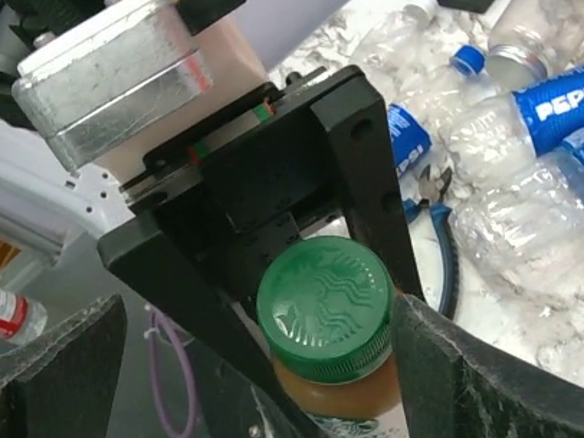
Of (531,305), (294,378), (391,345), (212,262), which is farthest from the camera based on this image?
(531,305)

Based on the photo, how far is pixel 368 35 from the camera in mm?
633

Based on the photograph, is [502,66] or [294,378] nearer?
[294,378]

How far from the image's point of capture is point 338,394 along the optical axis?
167mm

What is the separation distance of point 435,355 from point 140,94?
84 millimetres

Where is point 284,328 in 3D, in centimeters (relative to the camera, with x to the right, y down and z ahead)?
(-0.2, 3.1, 15.8)

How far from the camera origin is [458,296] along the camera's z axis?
1.553ft

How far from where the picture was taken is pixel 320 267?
0.543 ft

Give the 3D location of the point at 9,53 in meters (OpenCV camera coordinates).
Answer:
(-0.130, -0.076, 0.256)

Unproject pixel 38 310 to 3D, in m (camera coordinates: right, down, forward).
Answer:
(-0.356, 0.129, 0.776)

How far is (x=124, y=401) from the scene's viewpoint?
63.1cm

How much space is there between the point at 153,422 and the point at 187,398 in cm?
5.3

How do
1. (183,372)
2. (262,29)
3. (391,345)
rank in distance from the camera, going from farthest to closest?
1. (262,29)
2. (183,372)
3. (391,345)

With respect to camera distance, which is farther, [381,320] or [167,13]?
[381,320]

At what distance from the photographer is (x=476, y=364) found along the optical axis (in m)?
0.094

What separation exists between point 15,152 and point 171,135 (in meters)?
0.345

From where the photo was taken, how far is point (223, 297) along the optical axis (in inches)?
7.90

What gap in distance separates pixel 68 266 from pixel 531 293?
0.631 m

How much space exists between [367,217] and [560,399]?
0.401 ft

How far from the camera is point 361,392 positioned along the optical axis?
0.167 meters

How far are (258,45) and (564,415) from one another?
77.5 cm

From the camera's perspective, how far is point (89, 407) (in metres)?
0.118

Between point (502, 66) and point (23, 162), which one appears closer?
point (23, 162)
